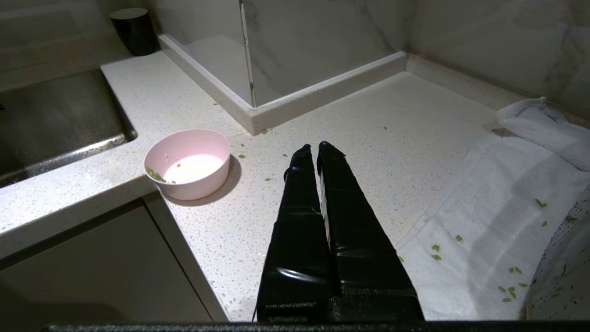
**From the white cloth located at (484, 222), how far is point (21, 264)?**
About 65.3 centimetres apart.

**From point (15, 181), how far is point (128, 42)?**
About 45.5 centimetres apart.

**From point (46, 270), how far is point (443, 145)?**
About 66.8 centimetres apart.

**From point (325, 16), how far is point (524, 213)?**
About 41.5 centimetres apart.

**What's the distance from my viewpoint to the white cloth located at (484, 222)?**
About 37.6 centimetres.

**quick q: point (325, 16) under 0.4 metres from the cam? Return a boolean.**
false

